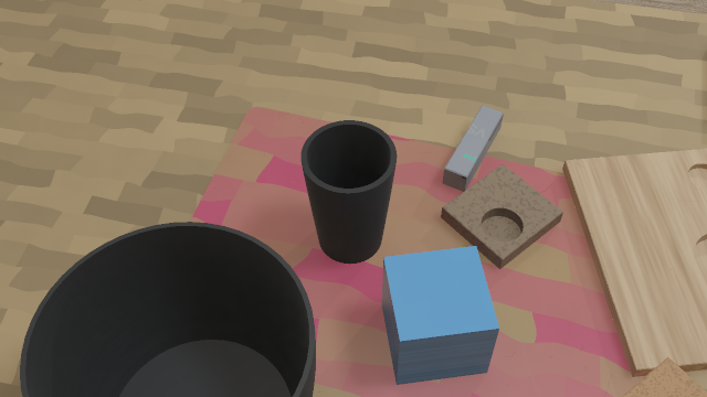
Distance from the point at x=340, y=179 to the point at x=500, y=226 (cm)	12 cm
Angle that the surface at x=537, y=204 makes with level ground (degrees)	0°
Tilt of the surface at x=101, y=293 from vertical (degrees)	4°
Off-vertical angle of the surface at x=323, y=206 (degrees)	5°
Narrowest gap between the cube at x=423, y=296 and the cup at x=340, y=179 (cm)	3 cm
